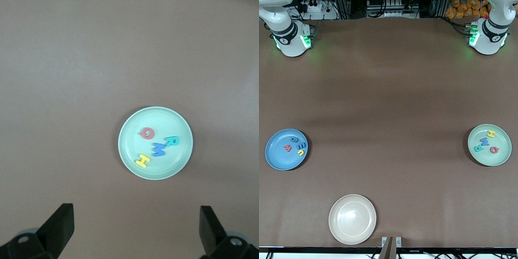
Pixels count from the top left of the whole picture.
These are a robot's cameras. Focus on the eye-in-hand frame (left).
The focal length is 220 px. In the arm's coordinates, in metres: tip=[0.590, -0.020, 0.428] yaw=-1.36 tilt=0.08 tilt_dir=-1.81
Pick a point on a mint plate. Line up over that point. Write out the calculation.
Mint plate: at (165, 166)
Where the gripper would land: (135, 138)
Gap right in the picture ≈ 0.084 m
Gap up in the picture ≈ -0.081 m
Picture right, in the arm's axes = (cos(yaw), sin(yaw)) = (cos(-1.36), sin(-1.36)) = (0.209, -0.978)
Picture up, in the arm's axes = (-sin(yaw), cos(yaw)) = (0.978, 0.209)
Move = gap right × picture right + gap up × picture up = 0.084 × (0.209, -0.978) + (-0.081) × (0.978, 0.209) = (-0.062, -0.099) m
Target = tip + move = (0.590, -0.020) + (-0.062, -0.099) = (0.528, -0.119) m
Distance to move = √((-0.062)² + (-0.099)²) = 0.117 m
Lined up already (within 0.02 m)? 0.117 ≥ 0.02, so no
